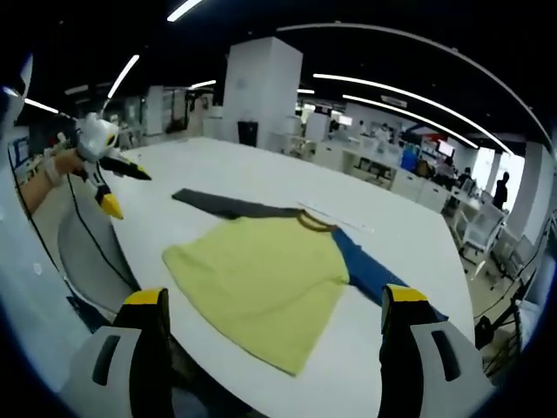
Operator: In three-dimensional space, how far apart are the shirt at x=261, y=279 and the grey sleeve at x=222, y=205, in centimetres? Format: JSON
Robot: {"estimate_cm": 31.9}
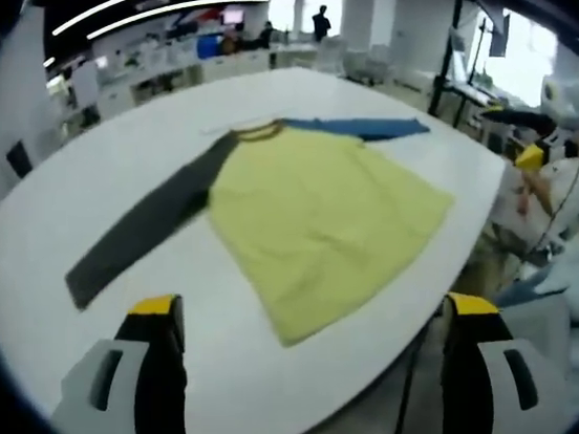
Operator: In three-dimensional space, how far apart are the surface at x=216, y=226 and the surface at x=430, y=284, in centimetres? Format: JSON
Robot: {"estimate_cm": 29.8}
